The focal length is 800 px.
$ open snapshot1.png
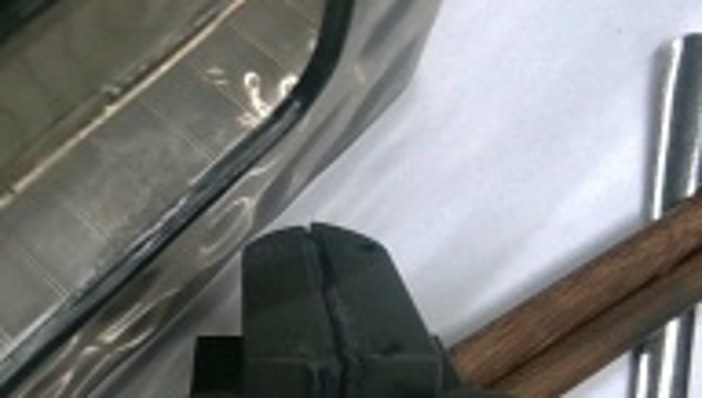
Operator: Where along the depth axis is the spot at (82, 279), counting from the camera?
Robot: 0.115 m
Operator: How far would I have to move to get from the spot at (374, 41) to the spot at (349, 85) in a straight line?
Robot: 0.008 m
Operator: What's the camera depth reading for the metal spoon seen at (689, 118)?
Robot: 0.143 m
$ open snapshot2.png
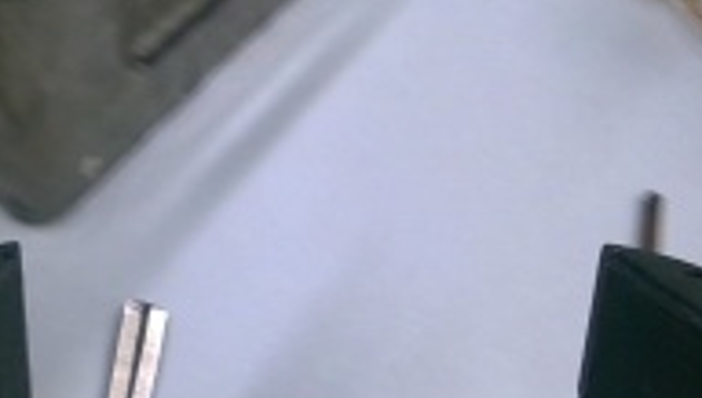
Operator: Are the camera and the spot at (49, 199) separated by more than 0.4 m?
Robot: no
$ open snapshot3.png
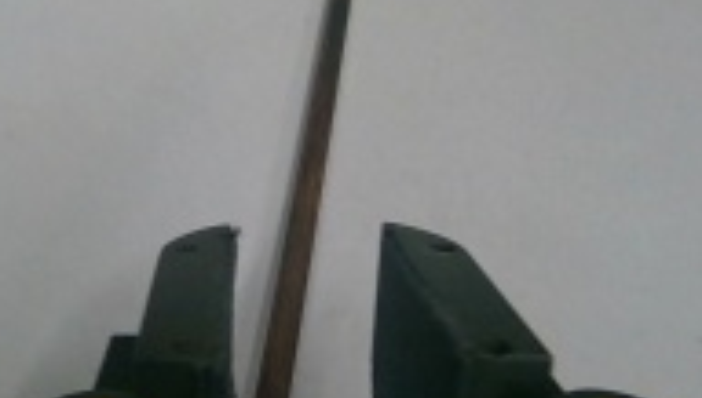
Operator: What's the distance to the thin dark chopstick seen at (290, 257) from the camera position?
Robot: 0.150 m
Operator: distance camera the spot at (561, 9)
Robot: 0.211 m
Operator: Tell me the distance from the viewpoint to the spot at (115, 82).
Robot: 0.163 m
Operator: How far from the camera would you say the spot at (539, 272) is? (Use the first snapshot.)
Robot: 0.127 m
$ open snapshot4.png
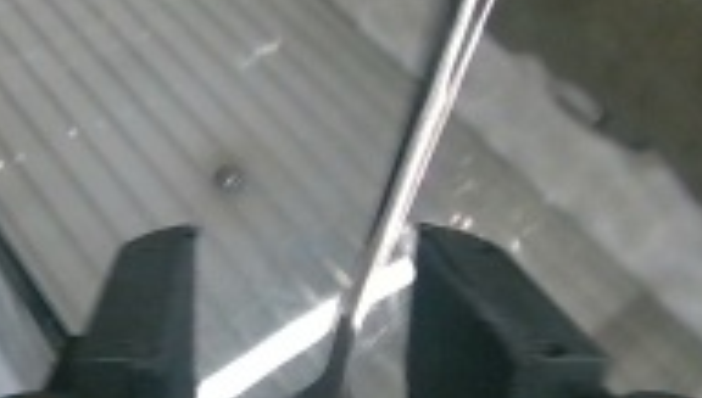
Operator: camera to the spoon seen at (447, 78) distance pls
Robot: 0.261 m
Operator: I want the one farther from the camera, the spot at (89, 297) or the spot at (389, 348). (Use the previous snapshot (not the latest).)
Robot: the spot at (89, 297)
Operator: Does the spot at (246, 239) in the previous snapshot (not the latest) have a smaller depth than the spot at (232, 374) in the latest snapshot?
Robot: yes
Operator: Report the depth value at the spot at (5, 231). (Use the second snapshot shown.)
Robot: 0.195 m
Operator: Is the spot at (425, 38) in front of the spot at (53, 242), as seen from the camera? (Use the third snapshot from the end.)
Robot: no
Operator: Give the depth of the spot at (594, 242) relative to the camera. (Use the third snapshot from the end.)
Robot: 0.240 m
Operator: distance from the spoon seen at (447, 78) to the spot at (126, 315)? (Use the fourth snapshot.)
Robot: 0.194 m
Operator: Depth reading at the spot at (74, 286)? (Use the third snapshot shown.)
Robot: 0.136 m
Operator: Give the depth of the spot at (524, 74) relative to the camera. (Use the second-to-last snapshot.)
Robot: 0.195 m
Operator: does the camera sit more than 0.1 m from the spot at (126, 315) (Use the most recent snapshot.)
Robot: no
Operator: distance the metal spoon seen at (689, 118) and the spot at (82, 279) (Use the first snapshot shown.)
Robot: 0.103 m
